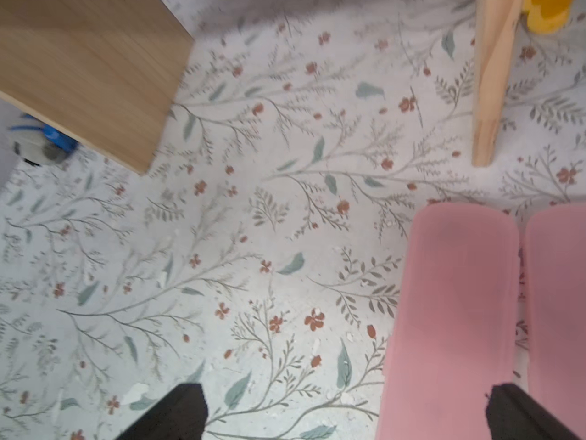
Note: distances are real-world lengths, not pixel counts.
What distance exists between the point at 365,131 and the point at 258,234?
139 mm

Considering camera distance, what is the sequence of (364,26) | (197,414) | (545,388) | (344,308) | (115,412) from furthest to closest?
(364,26), (115,412), (344,308), (545,388), (197,414)

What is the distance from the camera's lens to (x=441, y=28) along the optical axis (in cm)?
29.0

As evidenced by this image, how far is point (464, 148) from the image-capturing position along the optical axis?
238 mm

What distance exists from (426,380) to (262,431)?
0.431 feet

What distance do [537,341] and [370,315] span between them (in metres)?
0.113

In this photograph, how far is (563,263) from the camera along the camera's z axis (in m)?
0.177

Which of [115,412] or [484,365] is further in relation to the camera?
[115,412]

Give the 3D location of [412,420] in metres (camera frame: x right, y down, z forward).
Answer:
(0.080, 0.125, 0.193)

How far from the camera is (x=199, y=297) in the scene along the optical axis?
0.314 m

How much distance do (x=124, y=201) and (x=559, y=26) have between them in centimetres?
48.9

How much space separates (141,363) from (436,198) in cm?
30.7

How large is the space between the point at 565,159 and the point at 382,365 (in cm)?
19.7

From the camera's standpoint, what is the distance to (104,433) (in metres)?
0.311

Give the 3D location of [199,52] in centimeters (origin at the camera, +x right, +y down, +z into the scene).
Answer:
(-12.4, -21.7, 46.4)

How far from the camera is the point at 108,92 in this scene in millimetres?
379

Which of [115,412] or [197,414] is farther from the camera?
[115,412]

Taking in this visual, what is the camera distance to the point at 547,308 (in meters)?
0.175

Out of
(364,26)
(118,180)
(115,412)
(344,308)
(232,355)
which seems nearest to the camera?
(344,308)

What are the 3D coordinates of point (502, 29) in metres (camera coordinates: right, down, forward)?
(0.096, -0.082, 0.128)

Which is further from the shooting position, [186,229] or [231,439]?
[186,229]

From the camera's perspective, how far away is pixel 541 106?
0.719ft

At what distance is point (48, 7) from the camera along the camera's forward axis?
33.1cm
